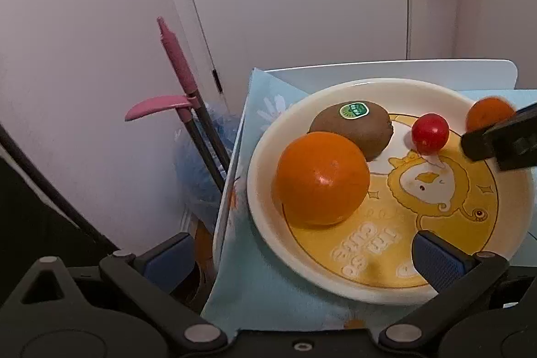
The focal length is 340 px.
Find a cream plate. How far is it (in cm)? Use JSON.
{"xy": [476, 207], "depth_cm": 21.9}
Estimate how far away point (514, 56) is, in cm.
73.7
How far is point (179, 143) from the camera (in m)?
0.93
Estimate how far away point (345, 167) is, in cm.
20.6
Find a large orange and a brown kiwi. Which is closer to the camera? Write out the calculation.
Large orange: at (321, 176), depth ≈ 20.1 cm
Brown kiwi: at (365, 122), depth ≈ 24.5 cm
Compare the depths: 20.1 < 24.5
Closer: large orange
